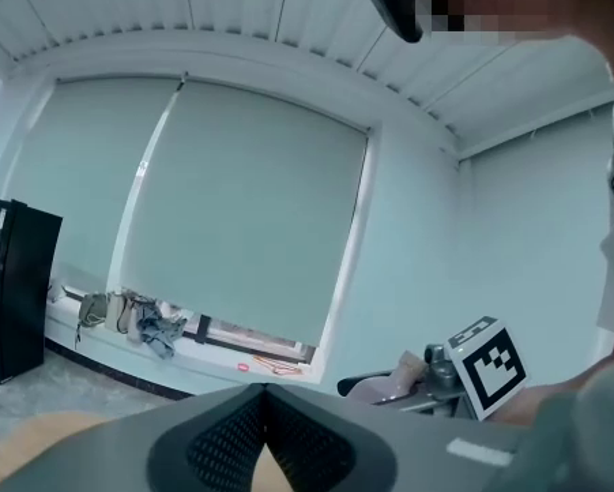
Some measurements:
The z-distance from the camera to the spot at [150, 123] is 53.5 inches.
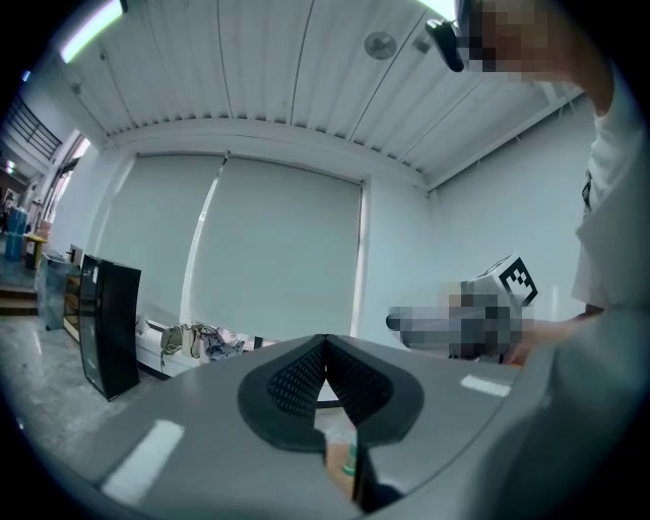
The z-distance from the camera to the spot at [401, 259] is 63.6 inches.
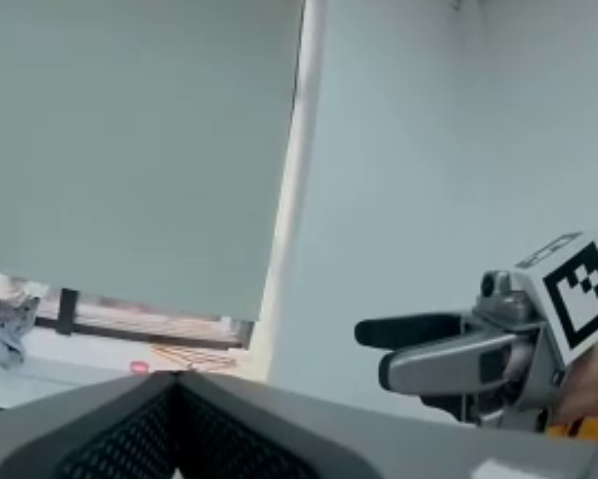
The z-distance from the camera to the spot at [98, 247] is 50.3 inches.
